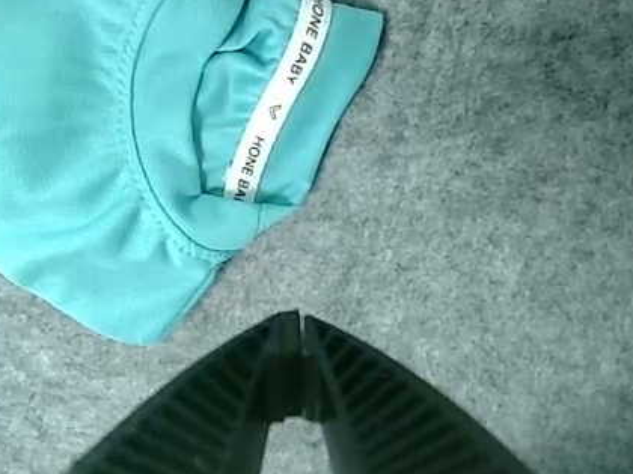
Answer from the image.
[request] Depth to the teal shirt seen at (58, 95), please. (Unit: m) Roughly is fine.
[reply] 0.20 m
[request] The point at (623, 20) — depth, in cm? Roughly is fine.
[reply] 21 cm
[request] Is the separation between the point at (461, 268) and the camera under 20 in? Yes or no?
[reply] yes
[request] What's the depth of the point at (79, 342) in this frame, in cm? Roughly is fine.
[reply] 25 cm
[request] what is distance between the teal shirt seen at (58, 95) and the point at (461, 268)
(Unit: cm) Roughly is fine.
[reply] 14 cm
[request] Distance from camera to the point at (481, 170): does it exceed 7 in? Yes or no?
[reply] yes
